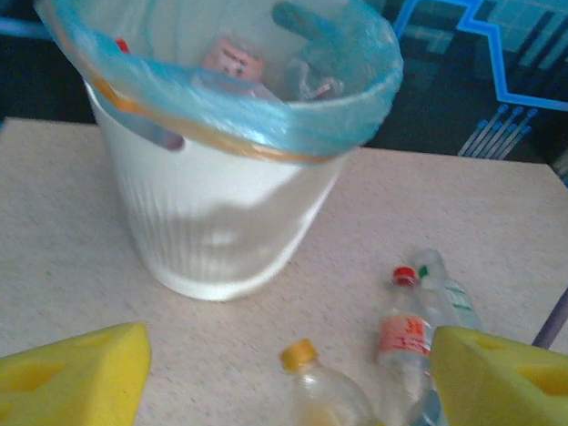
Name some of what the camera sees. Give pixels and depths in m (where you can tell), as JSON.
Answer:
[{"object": "clear green-labelled bottle", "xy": [449, 290]}, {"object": "red-capped bottle", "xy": [403, 332], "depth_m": 0.403}, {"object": "yellow-capped bottle", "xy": [329, 397]}, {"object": "white bin", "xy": [228, 178], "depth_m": 0.255}]

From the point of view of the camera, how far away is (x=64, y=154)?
53.1 centimetres

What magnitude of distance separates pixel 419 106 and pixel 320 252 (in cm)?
34.7

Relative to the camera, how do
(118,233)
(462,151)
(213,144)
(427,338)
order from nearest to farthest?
(213,144)
(427,338)
(118,233)
(462,151)

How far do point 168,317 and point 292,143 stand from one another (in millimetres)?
290

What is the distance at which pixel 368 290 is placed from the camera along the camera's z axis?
0.499 metres

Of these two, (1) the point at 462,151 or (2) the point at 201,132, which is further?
(1) the point at 462,151

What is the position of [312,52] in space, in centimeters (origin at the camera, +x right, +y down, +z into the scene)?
(3.1, -17.4, 38.2)

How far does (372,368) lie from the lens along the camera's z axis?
42.9 cm

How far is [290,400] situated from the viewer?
38.6 cm

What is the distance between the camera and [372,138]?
2.280ft

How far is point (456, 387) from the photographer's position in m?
0.080

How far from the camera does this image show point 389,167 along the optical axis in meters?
0.691

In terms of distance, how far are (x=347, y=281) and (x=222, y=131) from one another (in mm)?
351

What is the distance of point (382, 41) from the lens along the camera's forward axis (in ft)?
0.987

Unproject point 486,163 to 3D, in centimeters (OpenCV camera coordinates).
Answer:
(44.7, -10.9, 77.6)

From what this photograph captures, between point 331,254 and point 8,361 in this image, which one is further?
point 331,254

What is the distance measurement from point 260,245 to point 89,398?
279mm
